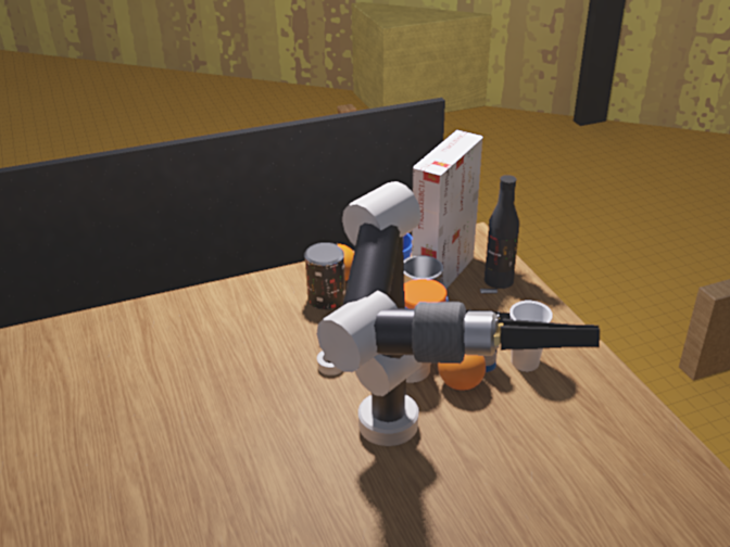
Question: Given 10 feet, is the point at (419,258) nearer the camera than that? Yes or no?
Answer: Yes

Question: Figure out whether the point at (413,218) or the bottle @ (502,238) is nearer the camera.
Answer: The point at (413,218)

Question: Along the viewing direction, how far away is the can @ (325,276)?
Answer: Approx. 5.1 feet

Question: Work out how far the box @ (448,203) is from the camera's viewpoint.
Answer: Approx. 5.1 feet

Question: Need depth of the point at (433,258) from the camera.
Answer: Approx. 5.1 feet

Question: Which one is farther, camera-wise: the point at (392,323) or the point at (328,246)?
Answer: The point at (328,246)

